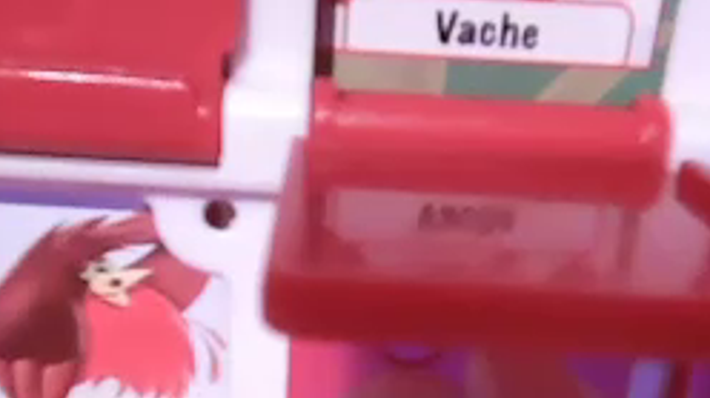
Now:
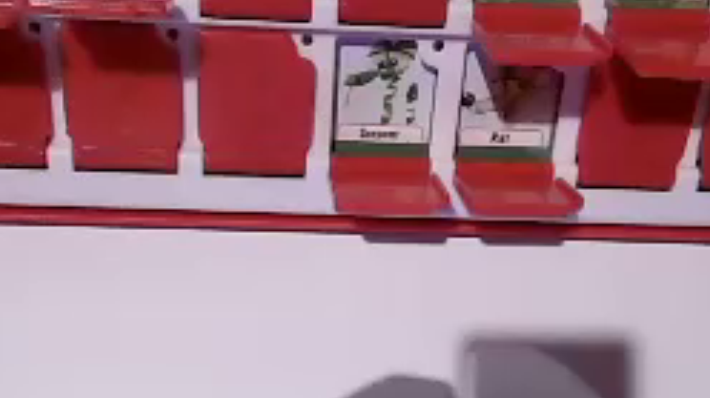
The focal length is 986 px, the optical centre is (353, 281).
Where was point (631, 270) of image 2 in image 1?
out of view
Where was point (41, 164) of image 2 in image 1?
out of view
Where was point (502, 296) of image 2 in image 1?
out of view
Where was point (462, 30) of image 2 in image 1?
out of view
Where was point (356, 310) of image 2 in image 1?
out of view
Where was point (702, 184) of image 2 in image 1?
out of view
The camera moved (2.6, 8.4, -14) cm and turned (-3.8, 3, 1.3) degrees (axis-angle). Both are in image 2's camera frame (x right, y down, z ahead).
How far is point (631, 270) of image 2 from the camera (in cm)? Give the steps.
In image 1: out of view, so can't triangulate
Depth ~ 27.0 cm
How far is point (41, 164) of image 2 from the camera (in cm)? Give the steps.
In image 1: out of view, so can't triangulate
Depth ~ 24.9 cm
